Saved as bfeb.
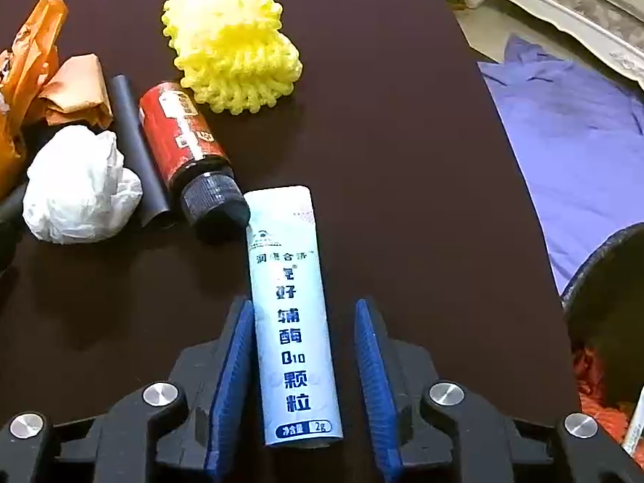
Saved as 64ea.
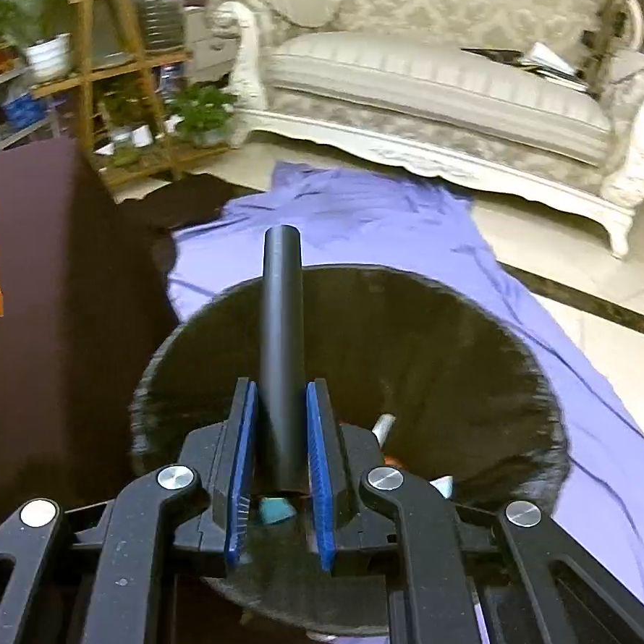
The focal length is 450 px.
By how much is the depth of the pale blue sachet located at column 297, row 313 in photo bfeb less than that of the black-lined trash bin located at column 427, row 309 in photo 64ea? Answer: 22.6 centimetres
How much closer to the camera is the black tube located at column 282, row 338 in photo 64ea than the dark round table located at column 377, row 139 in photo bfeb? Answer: 4.6 centimetres
